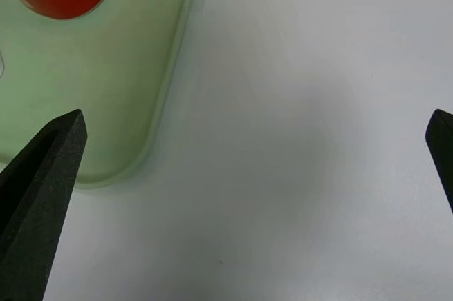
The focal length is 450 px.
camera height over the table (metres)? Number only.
0.231

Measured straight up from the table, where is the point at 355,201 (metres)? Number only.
0.000

